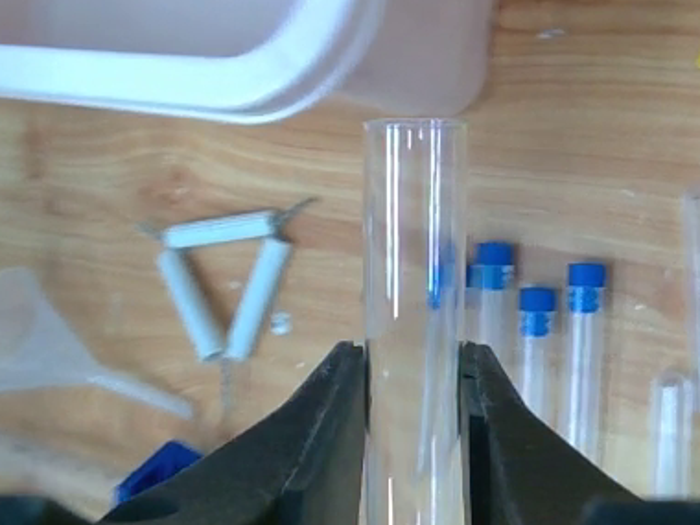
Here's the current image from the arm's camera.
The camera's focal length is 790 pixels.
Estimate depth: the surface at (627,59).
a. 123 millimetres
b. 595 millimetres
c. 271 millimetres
c

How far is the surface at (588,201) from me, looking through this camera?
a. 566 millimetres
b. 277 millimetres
b

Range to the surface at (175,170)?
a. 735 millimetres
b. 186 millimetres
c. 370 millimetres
c

